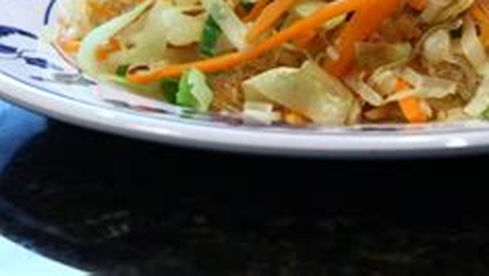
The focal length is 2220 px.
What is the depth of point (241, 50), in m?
0.622
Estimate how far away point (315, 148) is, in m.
0.548
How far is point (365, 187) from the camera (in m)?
0.588
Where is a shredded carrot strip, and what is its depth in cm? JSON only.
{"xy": [260, 46], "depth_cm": 62.0}
